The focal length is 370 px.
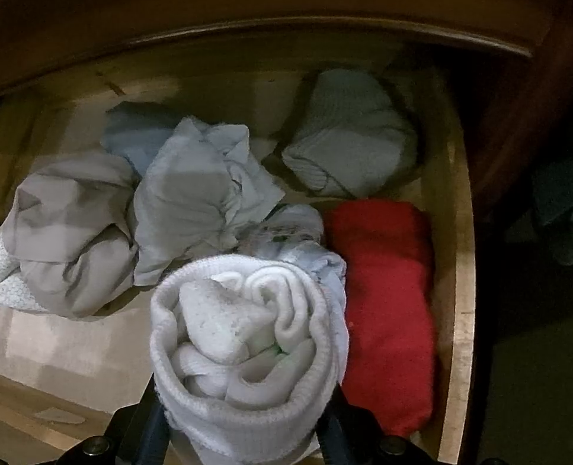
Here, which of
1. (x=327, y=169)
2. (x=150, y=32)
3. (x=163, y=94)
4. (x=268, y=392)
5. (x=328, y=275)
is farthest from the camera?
(x=163, y=94)

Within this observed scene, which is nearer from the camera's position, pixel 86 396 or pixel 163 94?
pixel 86 396

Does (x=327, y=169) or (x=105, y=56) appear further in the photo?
(x=327, y=169)

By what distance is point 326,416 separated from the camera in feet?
0.286

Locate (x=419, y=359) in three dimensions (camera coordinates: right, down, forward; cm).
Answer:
(6.2, 5.6, 15.2)

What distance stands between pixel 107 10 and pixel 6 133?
24.4 cm

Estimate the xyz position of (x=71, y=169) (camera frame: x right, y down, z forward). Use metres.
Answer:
(-0.135, -0.045, 0.203)

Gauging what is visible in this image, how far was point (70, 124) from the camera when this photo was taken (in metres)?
0.302

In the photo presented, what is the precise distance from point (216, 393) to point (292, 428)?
2.0cm

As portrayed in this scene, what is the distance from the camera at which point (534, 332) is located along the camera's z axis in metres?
0.247

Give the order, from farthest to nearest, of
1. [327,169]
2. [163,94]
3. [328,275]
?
[163,94] > [327,169] > [328,275]

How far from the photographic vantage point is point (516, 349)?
273 millimetres

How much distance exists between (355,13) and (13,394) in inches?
11.43

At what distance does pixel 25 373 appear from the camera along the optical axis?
0.727ft

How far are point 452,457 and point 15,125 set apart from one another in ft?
1.342

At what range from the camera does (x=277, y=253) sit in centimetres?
18.6

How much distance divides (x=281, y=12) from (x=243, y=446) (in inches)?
5.27

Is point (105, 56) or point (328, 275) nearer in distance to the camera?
point (105, 56)

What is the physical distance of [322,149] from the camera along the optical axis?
0.709 feet

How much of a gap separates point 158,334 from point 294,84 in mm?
249

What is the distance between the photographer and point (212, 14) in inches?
4.41

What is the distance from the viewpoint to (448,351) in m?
0.144

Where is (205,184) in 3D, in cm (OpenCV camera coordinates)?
(-4.6, -2.8, 20.8)
